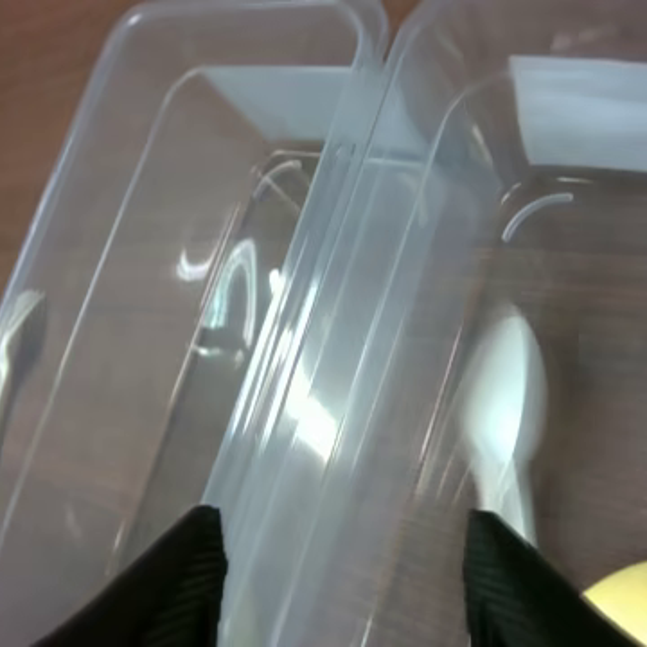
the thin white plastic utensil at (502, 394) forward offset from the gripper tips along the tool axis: 4.6 inches
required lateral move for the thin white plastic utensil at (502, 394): Right
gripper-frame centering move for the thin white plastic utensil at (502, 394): Right 2.3 inches and down 1.8 inches
